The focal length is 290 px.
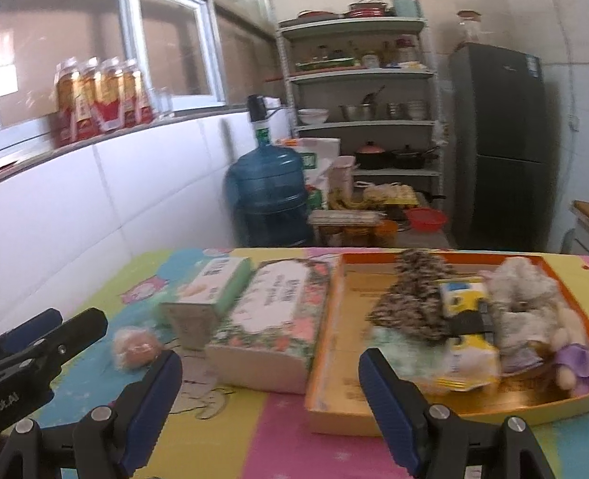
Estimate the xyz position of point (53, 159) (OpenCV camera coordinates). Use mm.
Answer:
(-417, -160, 373)

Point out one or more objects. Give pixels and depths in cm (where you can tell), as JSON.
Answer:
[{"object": "yellow pack", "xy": [466, 323], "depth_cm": 19.8}, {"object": "purple toy", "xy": [575, 362]}, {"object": "leopard-print cloth", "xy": [413, 294], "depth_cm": 26.0}, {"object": "green tissue box", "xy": [208, 289], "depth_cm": 26.8}, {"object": "floral tissue box", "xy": [275, 318], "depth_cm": 23.0}]

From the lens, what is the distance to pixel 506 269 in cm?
22.6

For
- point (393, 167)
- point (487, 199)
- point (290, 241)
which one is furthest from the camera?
point (393, 167)

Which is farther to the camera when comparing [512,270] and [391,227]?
[391,227]

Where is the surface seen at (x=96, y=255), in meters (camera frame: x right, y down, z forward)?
(-0.381, 0.020, 0.473)

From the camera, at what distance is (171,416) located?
207 mm

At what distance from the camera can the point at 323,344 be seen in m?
0.236

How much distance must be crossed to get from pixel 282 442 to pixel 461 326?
0.167 meters

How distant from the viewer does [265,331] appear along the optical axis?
217mm

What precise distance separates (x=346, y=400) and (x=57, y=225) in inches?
20.24

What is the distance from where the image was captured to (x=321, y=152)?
1.343m

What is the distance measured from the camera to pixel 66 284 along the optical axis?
395 mm

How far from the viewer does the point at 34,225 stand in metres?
0.338

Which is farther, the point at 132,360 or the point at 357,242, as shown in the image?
the point at 357,242

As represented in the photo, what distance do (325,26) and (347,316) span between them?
201.8 cm

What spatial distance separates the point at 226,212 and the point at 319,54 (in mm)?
1653

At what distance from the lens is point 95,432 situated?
0.167 ft
